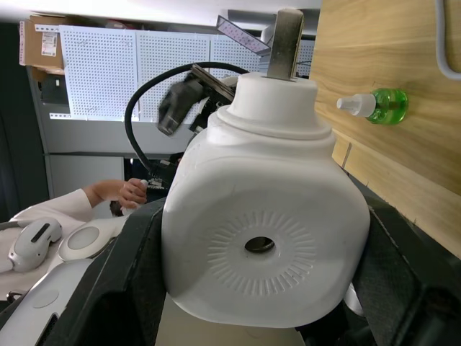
Does moving the small green bottle at (385, 106) to the image centre require increasing its x-coordinate?
No
Would the white cap at (361, 104) be cut away before the middle if you cropped the photo bit by bit from its left side?
No
